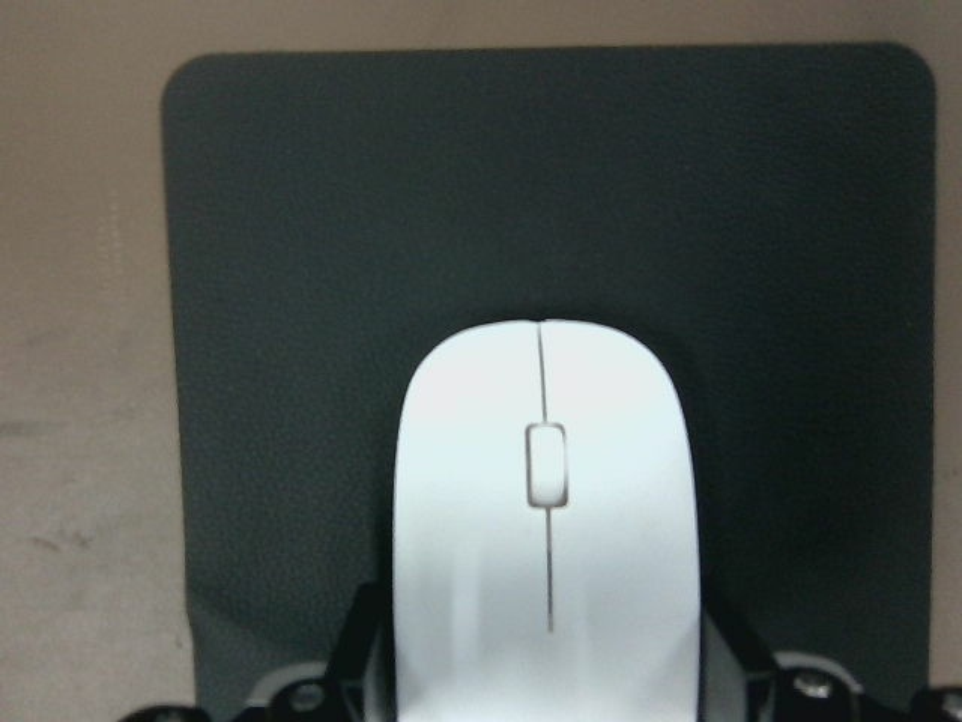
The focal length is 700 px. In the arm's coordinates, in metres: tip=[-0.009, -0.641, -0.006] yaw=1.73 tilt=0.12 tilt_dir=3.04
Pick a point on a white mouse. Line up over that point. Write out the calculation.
White mouse: pixel (544, 528)
Spot straight below the gripper: (535, 612)
Gap right in the picture ≈ 0.000 m
Gap up in the picture ≈ 0.025 m
Picture right, in the arm's axes = (cos(yaw), sin(yaw)) = (cos(1.73), sin(1.73)) = (-0.159, 0.987)
Picture up, in the arm's axes = (-sin(yaw), cos(yaw)) = (-0.987, -0.159)
Move = gap right × picture right + gap up × picture up = 0.000 × (-0.159, 0.987) + 0.025 × (-0.987, -0.159) = (-0.025, -0.004) m
Goal = tip + move = (-0.009, -0.641) + (-0.025, -0.004) = (-0.034, -0.645) m
Length of the move = √((-0.025)² + (-0.004)²) = 0.025 m
Already lined up (within 0.02 m)? 0.025 ≥ 0.02, so no
